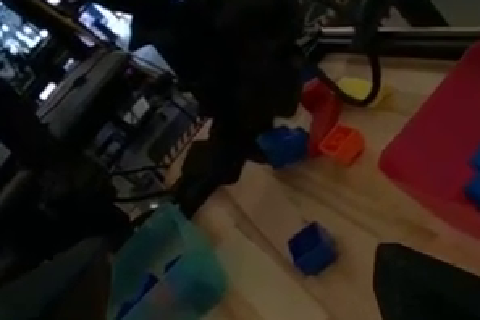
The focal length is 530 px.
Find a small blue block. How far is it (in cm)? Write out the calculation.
Pixel: (311, 246)
Edge pixels: (299, 233), (326, 268)
Apparent span = sqrt((326 - 299)^2 + (268 - 233)^2) = 44 px
Real span: about 3.6 cm
Distance = focal length * real span / apparent span = 530 * 3.6 / 44 = 43.4 cm
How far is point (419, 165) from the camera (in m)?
0.369
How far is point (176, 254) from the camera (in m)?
0.626
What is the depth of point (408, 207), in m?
0.416
